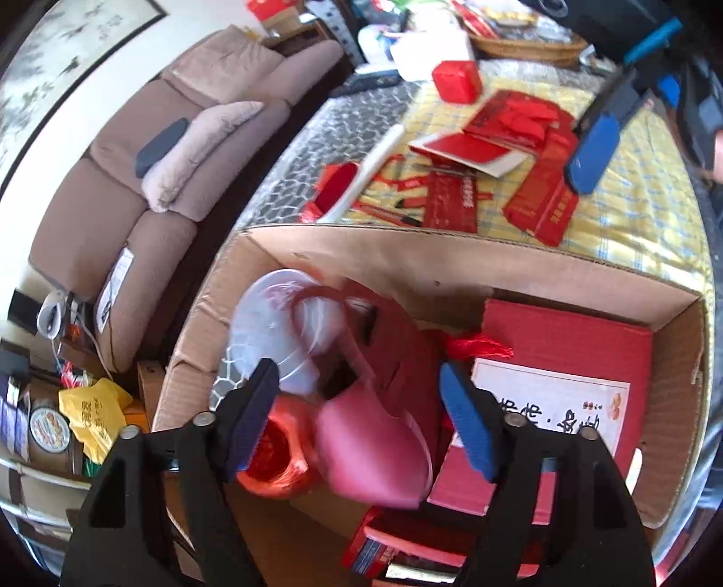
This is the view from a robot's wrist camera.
Input: Quick sanity check: the white label at (556, 393) more than 200 mm out from the camera? Reply YES or NO.
Output: NO.
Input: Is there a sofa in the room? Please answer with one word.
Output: Yes
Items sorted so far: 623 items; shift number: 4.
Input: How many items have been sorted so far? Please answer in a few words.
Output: 623 items
Input: Along the viewing direction, how far away is the point at (275, 459) (mm)? A rough figure will do.
Output: 198 mm.
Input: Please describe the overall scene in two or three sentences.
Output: A gripper with blue-padded jaws is positioned over a cardboard box holding several red and pink items, including a red box with a white label. Behind it, a table with a yellow checked cloth holds assorted red packets and other objects. A brownish sofa with cushions stands against the wall on the left.
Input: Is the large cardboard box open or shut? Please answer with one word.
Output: Open
Input: What's the spatial distance between the open brown cardboard box at (406, 253) and the white label at (556, 393) (mm)? A rough figure will do.
Output: 120 mm.
